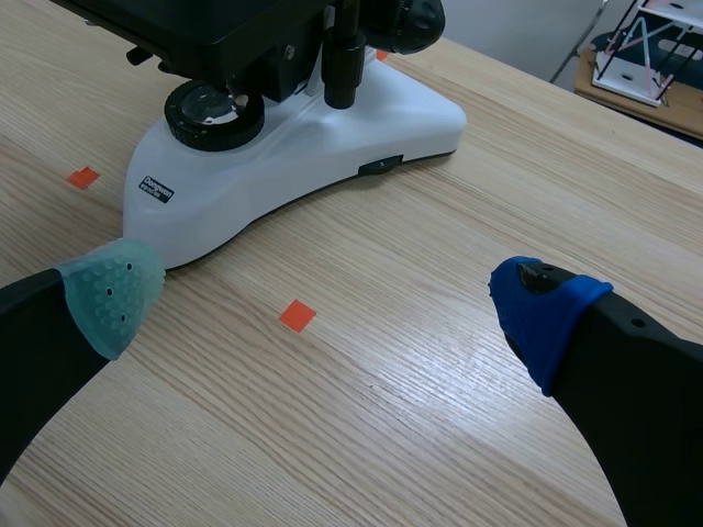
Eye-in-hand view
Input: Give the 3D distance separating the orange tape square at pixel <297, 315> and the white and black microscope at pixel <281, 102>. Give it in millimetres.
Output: 152
